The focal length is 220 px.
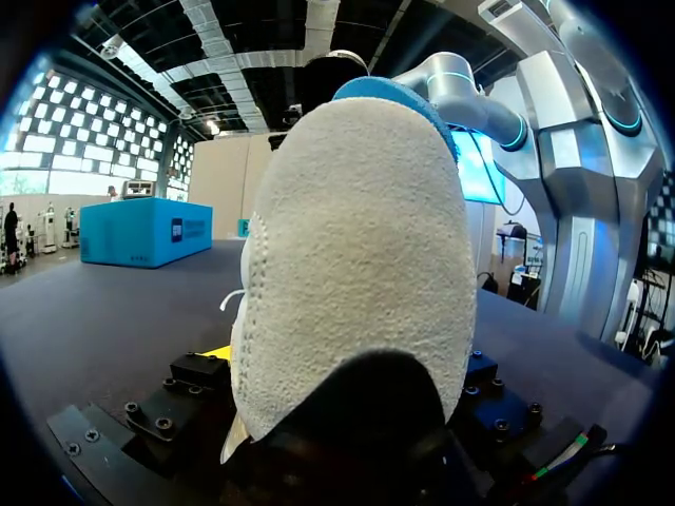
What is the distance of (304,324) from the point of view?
0.148ft

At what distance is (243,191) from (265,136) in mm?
681

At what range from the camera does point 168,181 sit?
4.475 metres

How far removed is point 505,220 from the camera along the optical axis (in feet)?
7.712

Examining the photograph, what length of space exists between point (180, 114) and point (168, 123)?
62.0 cm

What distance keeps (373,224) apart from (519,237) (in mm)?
3029

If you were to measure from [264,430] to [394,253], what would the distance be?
56mm

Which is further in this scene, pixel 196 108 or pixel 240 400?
pixel 196 108

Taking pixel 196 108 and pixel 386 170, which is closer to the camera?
pixel 386 170

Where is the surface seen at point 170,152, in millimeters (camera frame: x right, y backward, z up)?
(-4555, -4358, 2911)

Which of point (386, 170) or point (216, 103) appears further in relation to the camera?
point (216, 103)

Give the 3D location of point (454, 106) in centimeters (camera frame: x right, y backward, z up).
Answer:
(25.3, -34.6, 32.4)

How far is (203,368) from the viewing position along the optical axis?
0.060m

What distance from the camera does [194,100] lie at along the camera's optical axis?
12.175 feet

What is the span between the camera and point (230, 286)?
0.301 meters

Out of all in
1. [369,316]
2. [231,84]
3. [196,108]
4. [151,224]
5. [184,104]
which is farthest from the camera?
[196,108]

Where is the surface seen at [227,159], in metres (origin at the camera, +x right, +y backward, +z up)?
(-1.269, -2.204, 1.149)

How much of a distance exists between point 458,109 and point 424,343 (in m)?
0.517

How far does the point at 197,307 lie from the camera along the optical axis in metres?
0.211

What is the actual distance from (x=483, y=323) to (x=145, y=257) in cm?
57.6

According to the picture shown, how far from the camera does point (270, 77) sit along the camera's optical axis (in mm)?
3533

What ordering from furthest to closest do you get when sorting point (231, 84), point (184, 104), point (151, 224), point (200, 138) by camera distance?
point (200, 138)
point (184, 104)
point (231, 84)
point (151, 224)

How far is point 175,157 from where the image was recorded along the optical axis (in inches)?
177.96
